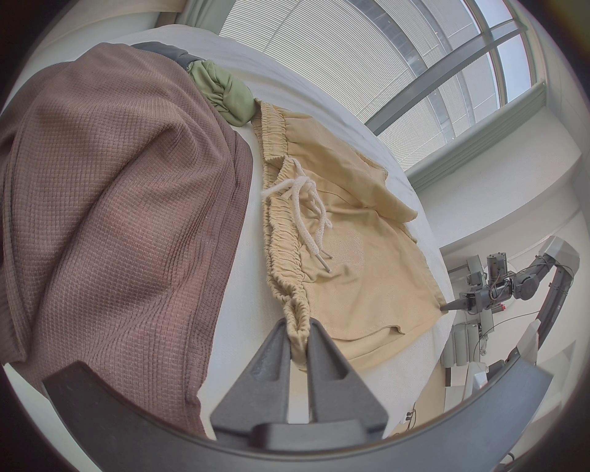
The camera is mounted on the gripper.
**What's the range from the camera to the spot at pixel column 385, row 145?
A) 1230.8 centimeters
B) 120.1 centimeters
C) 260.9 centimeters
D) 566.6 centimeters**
B)

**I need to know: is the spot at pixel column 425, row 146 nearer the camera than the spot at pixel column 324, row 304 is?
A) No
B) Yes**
A)

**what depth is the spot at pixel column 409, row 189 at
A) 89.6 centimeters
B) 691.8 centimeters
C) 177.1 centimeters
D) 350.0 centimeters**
A)

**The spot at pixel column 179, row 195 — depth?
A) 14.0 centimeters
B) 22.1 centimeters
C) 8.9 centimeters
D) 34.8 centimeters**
C)

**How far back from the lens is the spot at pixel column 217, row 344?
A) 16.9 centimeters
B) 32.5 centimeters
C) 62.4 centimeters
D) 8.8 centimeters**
D)

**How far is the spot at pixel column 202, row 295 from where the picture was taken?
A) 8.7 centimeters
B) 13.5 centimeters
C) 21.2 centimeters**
A)

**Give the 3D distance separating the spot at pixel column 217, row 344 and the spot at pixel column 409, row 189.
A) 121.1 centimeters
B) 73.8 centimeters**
A)

